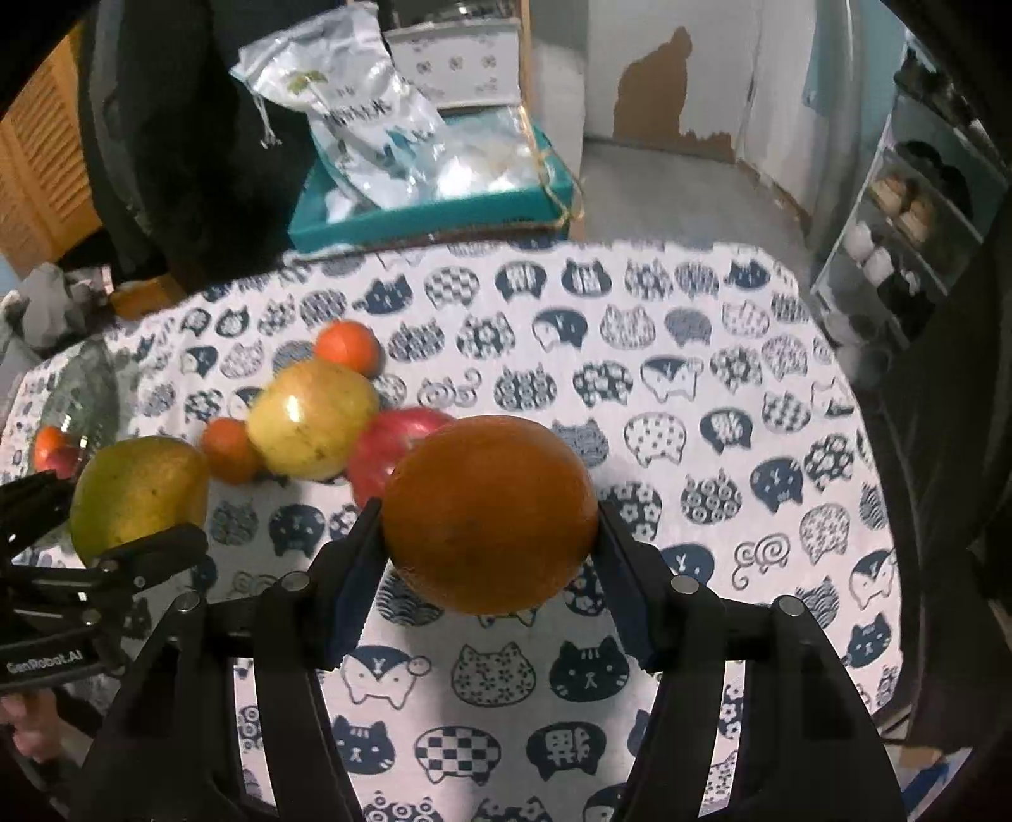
Along the camera's depth axis, is the large orange located at (490, 509) closer or farther than the yellow fruit located at (307, 420)?
=> closer
To place the large orange located at (490, 509) at the yellow fruit located at (307, 420), which direction across the image would it travel, left or right?
=> left
Is the large orange located at (490, 509) under 3 centimeters wide?
=> no
